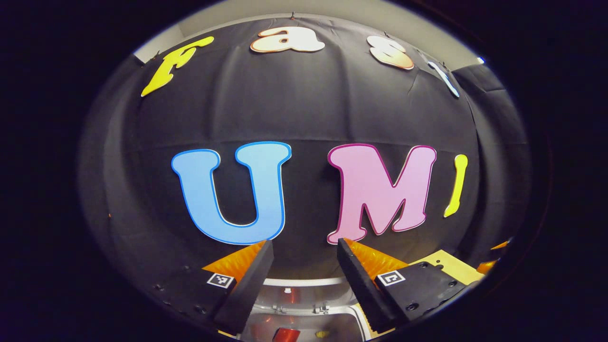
**Question:** camera to the spot at (404, 94) distance pls
Tell me briefly.
**Answer:** 13.4 inches or so.

**Question:** Which is the far one, the spot at (412, 231) or the spot at (278, 145)? Answer in a sentence.
**Answer:** The more distant is the spot at (412, 231).

**Question:** Find the depth of the spot at (176, 204). Tell me briefly.
**Answer:** Around 12.9 inches.

